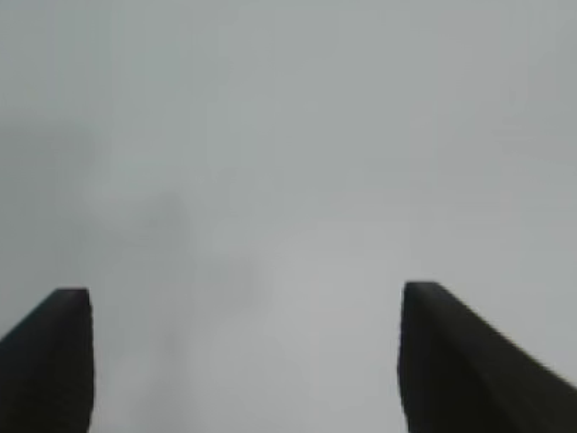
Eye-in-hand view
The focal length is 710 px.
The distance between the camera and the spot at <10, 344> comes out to 3.7 inches.
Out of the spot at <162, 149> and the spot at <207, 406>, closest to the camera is the spot at <207, 406>.
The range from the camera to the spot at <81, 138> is 16.3 inches.
